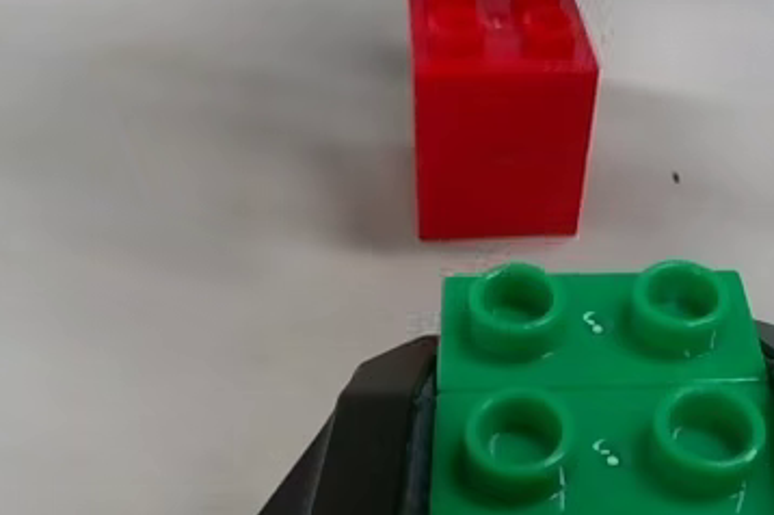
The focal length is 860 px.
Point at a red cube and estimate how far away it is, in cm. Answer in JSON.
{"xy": [500, 94], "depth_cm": 14.0}
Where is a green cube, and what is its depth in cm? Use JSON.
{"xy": [602, 466], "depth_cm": 7.6}
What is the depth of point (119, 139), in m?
0.172
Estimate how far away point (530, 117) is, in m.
0.144
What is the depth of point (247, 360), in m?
0.136
